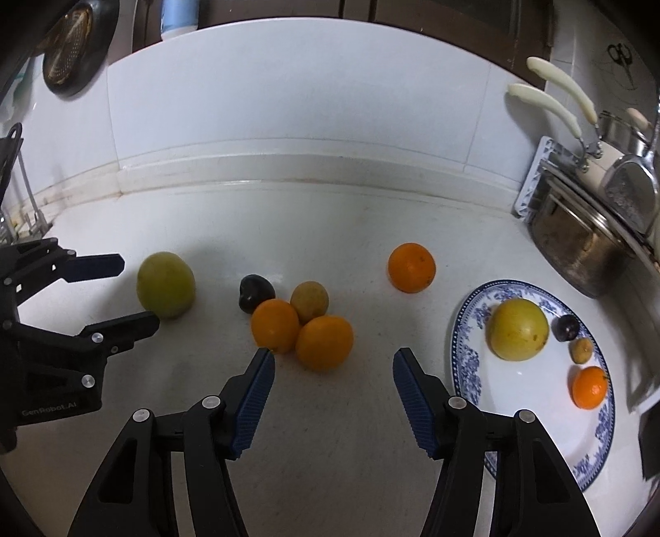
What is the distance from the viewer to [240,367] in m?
0.146

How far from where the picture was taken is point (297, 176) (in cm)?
32.8

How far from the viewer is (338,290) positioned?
0.656 feet

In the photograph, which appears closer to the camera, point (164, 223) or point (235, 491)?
point (235, 491)

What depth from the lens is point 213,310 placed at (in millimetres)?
174

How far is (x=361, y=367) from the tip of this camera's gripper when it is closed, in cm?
3.5

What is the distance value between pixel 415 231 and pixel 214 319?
0.224 m

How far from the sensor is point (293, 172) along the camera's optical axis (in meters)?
0.324

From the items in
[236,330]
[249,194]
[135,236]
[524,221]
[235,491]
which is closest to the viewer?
[235,491]

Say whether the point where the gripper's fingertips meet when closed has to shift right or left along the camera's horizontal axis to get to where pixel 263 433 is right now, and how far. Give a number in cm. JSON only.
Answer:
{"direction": "left", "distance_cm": 4.0}

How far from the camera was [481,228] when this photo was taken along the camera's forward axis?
1.015ft

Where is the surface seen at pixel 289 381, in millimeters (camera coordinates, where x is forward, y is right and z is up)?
(144, -27, -59)

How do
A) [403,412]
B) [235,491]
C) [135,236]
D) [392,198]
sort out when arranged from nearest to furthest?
[235,491] < [403,412] < [135,236] < [392,198]

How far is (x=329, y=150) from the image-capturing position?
31.3 cm

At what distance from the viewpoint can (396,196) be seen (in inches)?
13.10

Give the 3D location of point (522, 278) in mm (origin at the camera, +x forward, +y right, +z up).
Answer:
(242, 223, 6)

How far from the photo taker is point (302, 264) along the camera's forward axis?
218 mm

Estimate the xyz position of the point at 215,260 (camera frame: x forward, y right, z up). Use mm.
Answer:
(211, -107, 21)

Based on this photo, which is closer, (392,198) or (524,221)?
(392,198)

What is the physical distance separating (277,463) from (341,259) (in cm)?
17.1

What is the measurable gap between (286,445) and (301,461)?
1.2 cm

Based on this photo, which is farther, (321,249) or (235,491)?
(321,249)

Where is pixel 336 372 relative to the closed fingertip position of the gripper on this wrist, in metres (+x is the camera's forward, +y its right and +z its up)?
(0.022, 0.000, -0.018)

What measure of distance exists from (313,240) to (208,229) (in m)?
0.115

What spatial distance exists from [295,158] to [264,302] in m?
0.240

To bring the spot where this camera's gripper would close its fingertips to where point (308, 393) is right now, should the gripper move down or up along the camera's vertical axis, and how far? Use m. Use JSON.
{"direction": "down", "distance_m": 0.028}

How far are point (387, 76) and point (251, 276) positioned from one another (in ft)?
0.980
